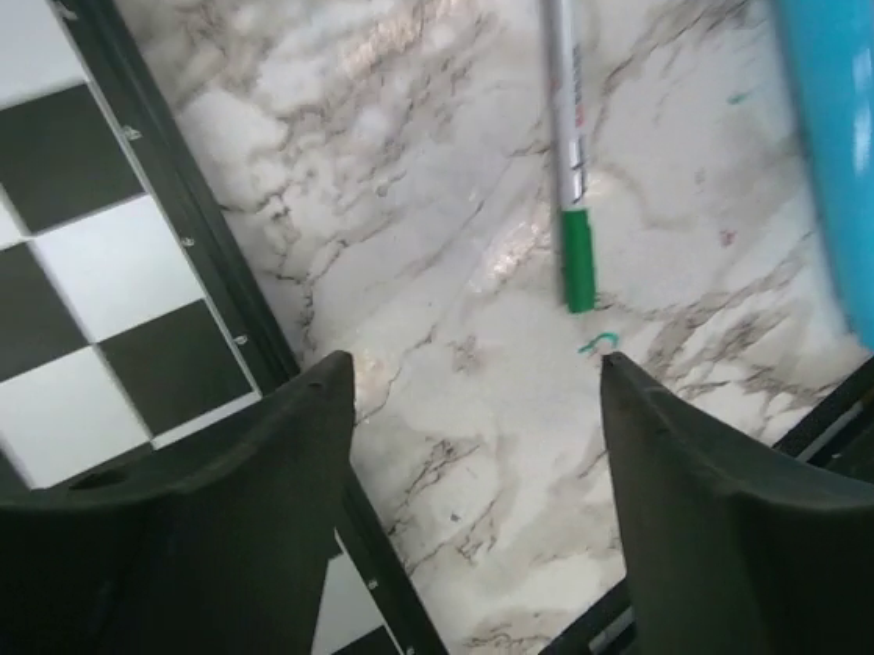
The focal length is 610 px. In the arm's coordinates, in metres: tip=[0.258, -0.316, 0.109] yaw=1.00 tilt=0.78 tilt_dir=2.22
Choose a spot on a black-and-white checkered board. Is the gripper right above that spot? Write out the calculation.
Black-and-white checkered board: at (119, 361)
Spot straight below the gripper: (409, 301)
Gap right in the image ≈ -0.096 m
Gap up in the image ≈ -0.010 m
Image right, in the arm's axes = (cos(yaw), sin(yaw)) = (cos(1.00), sin(1.00)) = (0.540, 0.841)
Image up, in the arm's axes = (-sin(yaw), cos(yaw)) = (-0.841, 0.540)
Move = gap right × image right + gap up × image up = -0.096 × (0.540, 0.841) + (-0.010) × (-0.841, 0.540) = (-0.043, -0.086) m
Target = tip + move = (0.258, -0.316) + (-0.043, -0.086) = (0.215, -0.402) m
Distance to move = √((-0.043)² + (-0.086)²) = 0.096 m
Lined up (within 0.02 m)? 0.096 ≥ 0.02, so no
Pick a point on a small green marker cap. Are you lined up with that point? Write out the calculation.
Small green marker cap: at (579, 255)
Spot straight below the gripper: (409, 301)
Gap right in the image ≈ 0.068 m
Gap up in the image ≈ 0.016 m
Image right, in the arm's axes = (cos(yaw), sin(yaw)) = (cos(1.00), sin(1.00)) = (0.540, 0.841)
Image up, in the arm's axes = (-sin(yaw), cos(yaw)) = (-0.841, 0.540)
Move = gap right × image right + gap up × image up = 0.068 × (0.540, 0.841) + 0.016 × (-0.841, 0.540) = (0.023, 0.066) m
Target = tip + move = (0.258, -0.316) + (0.023, 0.066) = (0.281, -0.250) m
Distance to move = √(0.023² + 0.066²) = 0.070 m
Lined up (within 0.02 m)? 0.070 ≥ 0.02, so no
